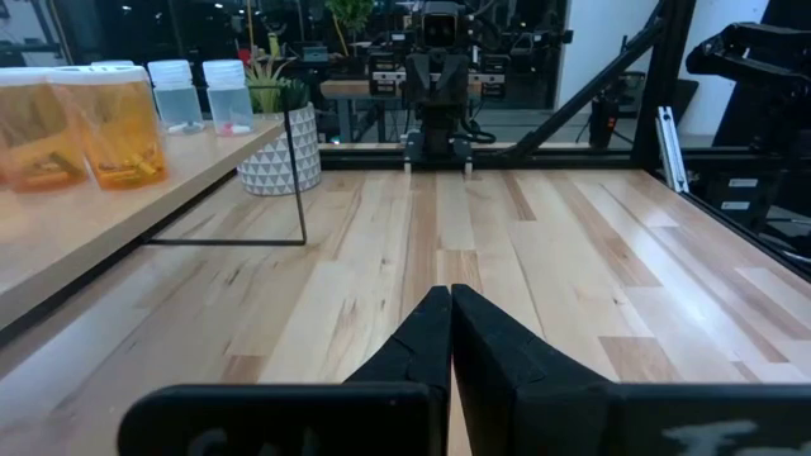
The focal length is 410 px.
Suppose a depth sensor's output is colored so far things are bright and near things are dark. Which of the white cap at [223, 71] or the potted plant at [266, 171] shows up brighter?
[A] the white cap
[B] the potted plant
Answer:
[B] the potted plant
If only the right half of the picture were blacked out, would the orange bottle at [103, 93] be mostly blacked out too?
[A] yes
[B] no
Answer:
[B] no
